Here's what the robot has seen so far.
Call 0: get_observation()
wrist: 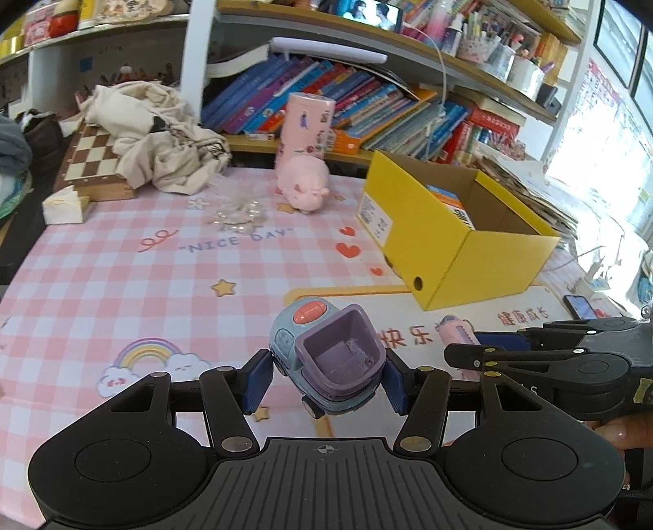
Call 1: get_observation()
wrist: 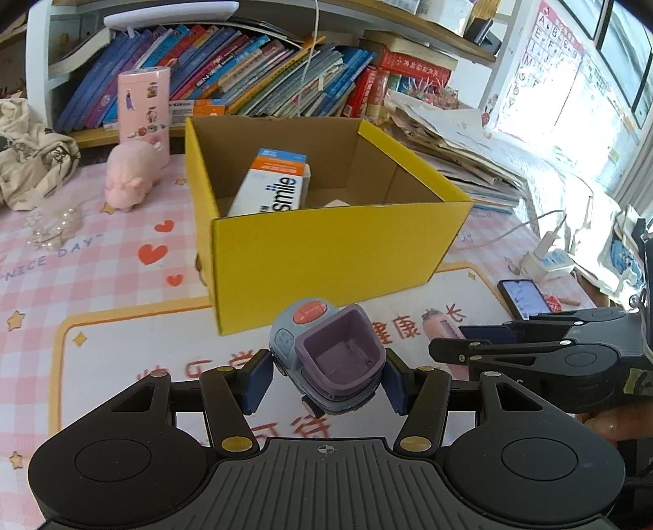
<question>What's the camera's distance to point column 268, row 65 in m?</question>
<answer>0.479 metres</answer>
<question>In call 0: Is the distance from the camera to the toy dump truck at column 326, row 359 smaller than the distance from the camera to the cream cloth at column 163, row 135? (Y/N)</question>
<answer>Y</answer>
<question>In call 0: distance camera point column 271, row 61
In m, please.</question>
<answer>0.502 metres</answer>
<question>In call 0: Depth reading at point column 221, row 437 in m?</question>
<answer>0.062 metres</answer>
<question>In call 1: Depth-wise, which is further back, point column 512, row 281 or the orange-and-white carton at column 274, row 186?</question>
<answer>Point column 512, row 281</answer>
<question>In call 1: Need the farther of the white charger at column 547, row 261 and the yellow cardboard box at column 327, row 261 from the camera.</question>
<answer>The white charger</answer>
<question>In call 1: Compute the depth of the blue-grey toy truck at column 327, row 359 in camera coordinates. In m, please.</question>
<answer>0.132 metres</answer>
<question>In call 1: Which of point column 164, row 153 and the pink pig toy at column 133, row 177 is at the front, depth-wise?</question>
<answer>The pink pig toy at column 133, row 177</answer>
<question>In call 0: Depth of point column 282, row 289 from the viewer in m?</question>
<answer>0.334 metres</answer>
